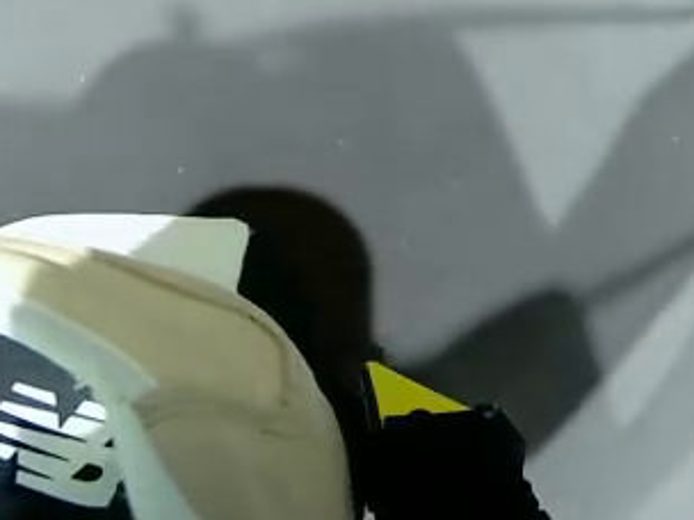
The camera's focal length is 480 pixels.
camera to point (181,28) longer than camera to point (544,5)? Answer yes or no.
no

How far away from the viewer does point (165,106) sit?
Somewhere near 5.5 in.

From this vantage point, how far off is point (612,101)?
It's roughly 7.4 in from the lens.

